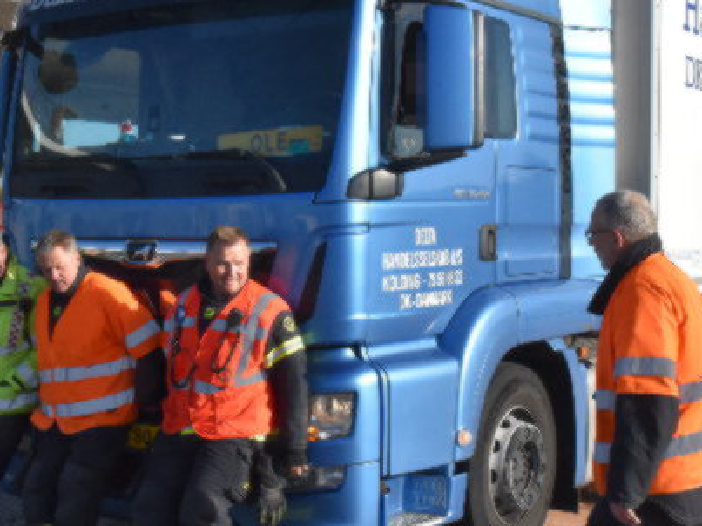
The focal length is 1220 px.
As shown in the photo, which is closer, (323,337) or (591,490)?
(323,337)

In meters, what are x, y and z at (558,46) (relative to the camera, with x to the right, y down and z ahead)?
(1.00, -1.05, 5.97)

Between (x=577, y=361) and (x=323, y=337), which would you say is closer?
(x=323, y=337)

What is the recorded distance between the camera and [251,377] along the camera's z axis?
4609 mm

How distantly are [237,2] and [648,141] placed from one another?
248 centimetres

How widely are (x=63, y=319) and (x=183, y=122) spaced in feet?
3.20

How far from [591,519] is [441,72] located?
1.85m

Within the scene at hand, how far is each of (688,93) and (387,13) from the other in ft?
8.52

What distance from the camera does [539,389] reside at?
18.9 ft

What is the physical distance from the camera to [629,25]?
652 cm

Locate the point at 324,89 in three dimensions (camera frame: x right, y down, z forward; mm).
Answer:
(-105, -691, 4873)

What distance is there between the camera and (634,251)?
3.77 metres

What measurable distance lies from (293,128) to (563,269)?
1.77 meters

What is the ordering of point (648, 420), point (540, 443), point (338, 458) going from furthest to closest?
point (540, 443) → point (338, 458) → point (648, 420)

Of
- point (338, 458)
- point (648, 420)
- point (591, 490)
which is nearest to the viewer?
point (648, 420)

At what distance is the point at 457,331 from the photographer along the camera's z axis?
17.0ft

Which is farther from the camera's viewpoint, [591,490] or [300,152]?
[591,490]

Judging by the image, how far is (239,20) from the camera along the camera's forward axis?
5109 mm

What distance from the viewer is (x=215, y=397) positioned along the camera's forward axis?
15.1ft

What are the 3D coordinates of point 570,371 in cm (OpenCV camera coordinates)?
(105, 52, 592)

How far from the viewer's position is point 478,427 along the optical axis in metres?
5.20

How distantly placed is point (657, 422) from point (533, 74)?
2.58 meters

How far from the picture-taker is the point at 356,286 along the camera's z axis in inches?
188
